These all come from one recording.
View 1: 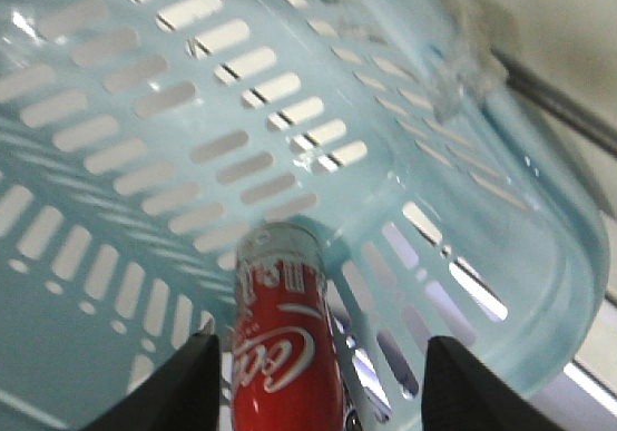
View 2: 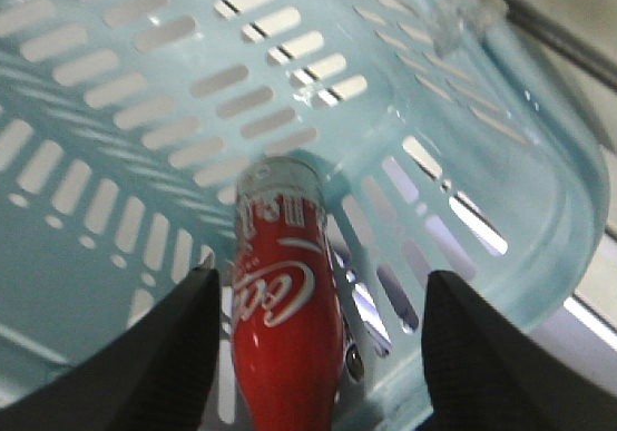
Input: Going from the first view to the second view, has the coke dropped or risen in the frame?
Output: risen
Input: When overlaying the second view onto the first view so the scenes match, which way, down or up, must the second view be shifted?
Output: down
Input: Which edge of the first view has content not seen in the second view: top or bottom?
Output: top
